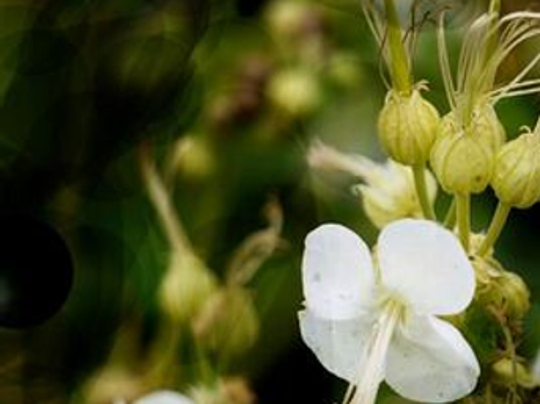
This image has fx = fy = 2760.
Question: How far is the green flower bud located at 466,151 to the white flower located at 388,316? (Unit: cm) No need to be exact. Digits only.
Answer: 2

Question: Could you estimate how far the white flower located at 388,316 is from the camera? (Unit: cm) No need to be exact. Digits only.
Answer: 34

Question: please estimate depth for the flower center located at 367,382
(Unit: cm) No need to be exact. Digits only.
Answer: 34

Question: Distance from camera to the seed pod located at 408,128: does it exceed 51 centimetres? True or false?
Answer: false

